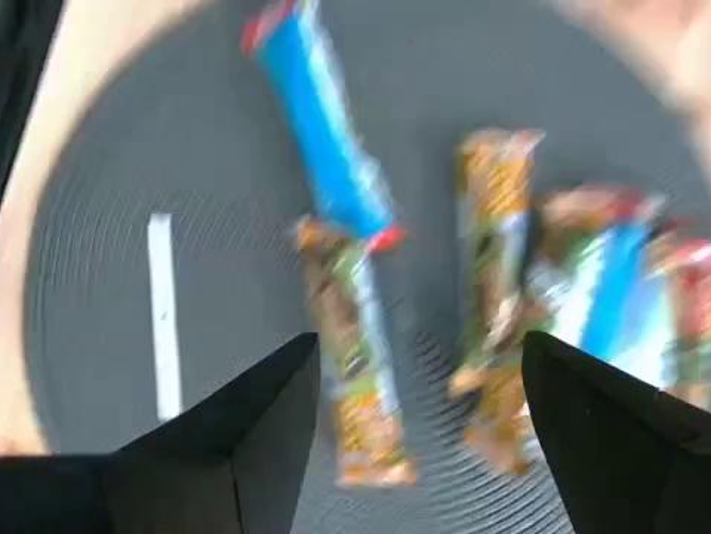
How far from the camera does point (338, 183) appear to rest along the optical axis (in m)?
0.220

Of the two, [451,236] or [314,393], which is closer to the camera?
[314,393]

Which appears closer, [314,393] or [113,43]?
[314,393]

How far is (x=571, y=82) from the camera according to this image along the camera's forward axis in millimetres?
246

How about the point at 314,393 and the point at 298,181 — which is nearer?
the point at 314,393

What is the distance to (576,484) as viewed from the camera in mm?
80

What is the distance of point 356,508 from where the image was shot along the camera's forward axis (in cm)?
24.4

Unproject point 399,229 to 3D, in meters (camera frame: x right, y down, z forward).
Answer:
(0.022, -0.019, 0.244)

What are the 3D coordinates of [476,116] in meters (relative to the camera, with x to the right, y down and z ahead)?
(0.062, -0.077, 0.245)

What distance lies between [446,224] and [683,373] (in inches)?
5.44

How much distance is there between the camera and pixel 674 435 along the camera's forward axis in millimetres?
59

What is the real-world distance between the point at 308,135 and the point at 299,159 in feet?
0.079

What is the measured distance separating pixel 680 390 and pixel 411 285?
0.143 meters

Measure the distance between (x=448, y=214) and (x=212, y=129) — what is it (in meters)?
0.125

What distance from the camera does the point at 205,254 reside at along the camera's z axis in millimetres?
241

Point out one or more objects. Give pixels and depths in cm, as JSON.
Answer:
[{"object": "tan-and-green bar", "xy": [357, 364], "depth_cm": 21.7}, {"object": "blue bar", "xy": [325, 134], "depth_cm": 21.9}]

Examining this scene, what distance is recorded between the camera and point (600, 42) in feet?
0.811

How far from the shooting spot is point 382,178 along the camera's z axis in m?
0.244
